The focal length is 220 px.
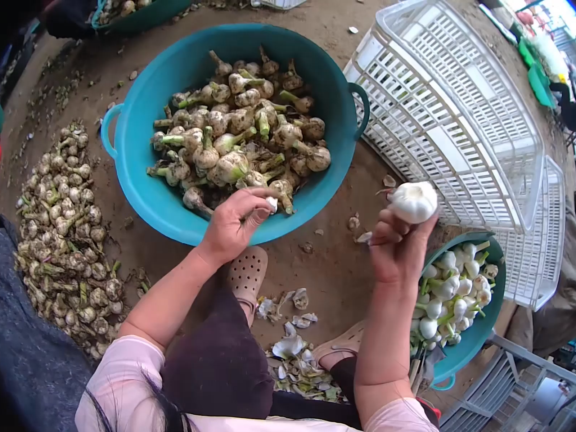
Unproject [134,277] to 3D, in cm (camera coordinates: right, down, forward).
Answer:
(-49.8, 19.3, 57.5)

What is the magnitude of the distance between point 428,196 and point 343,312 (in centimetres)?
52.9

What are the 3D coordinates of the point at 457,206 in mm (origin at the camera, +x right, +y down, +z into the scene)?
(487, -31, 510)

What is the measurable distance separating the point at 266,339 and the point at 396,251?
51.1cm

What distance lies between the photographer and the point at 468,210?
47.2 centimetres

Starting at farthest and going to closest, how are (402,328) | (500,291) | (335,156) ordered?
(500,291) → (335,156) → (402,328)

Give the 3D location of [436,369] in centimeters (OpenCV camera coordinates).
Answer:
(60.5, 64.5, 60.8)

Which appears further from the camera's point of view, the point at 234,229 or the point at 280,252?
the point at 280,252

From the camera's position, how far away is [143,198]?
40.8cm

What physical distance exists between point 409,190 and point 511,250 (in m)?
0.843

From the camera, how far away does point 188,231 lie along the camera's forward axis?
437mm

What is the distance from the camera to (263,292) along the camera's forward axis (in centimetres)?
60.1

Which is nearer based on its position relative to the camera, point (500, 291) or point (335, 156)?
point (335, 156)

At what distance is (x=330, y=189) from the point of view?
433mm

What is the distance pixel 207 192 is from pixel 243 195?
0.828ft

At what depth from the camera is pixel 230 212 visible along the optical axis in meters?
0.293

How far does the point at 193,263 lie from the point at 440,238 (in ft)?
2.537

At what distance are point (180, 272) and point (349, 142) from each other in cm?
39.8

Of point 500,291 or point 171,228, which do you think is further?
point 500,291

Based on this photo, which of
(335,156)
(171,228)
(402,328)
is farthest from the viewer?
(335,156)

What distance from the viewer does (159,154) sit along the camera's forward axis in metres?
0.499

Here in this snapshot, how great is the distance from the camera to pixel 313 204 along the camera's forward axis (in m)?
0.436

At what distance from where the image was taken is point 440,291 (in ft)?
1.640
